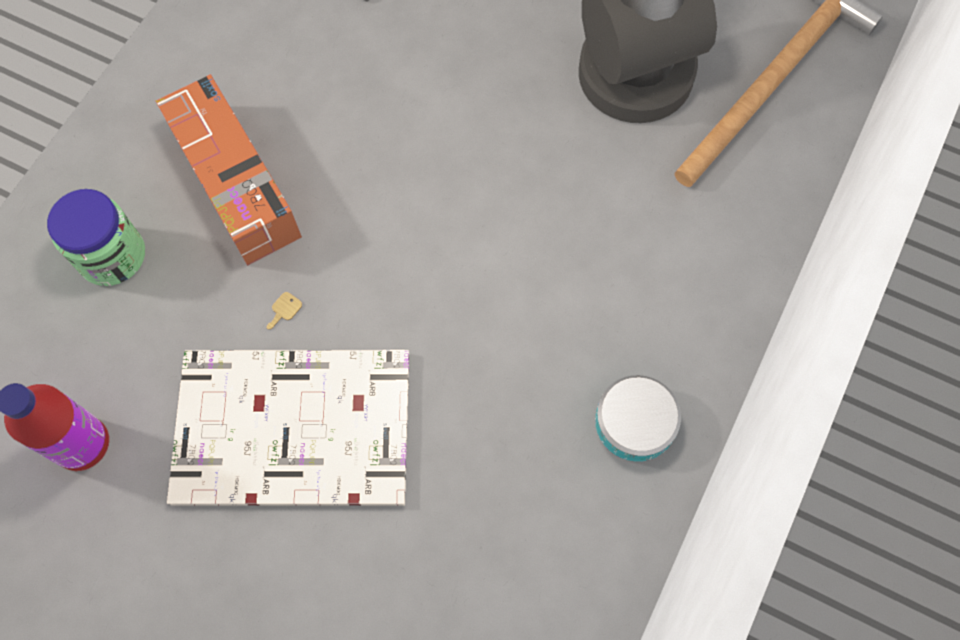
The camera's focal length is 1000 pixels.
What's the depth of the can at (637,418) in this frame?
It's 1.020 m away.
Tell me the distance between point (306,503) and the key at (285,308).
Estimated: 0.218 m.
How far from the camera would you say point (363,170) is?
It's roughly 1.167 m from the lens.
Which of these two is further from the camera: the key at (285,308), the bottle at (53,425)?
The key, it's more distant.
